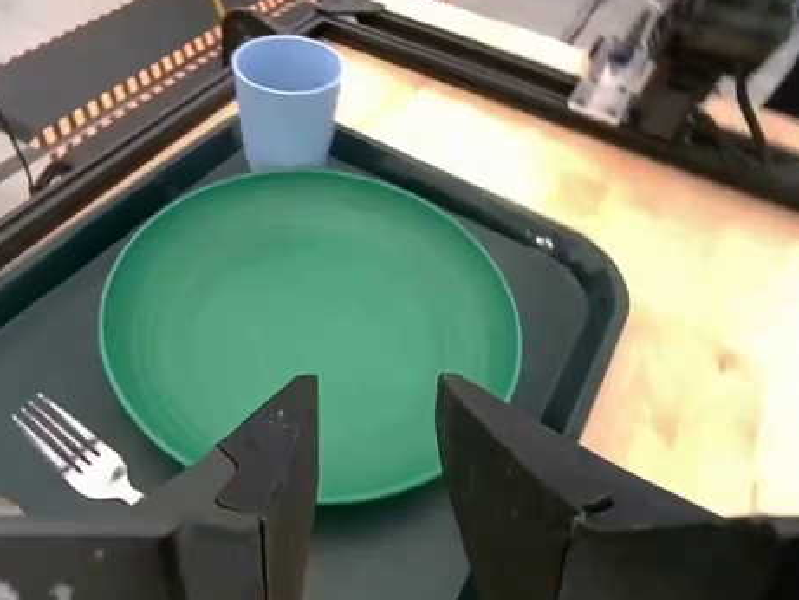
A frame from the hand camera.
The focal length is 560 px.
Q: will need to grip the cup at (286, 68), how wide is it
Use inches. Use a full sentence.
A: The width across the cup at (286, 68) works out to 2.7 inches.
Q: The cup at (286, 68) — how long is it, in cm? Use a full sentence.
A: Lengthwise, the cup at (286, 68) comes in at around 9.8 centimeters.
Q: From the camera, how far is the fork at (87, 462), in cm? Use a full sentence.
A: The depth of the fork at (87, 462) is 30.9 centimeters.
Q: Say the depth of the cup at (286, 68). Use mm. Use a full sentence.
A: The camera is separated from the cup at (286, 68) by 420 millimeters.
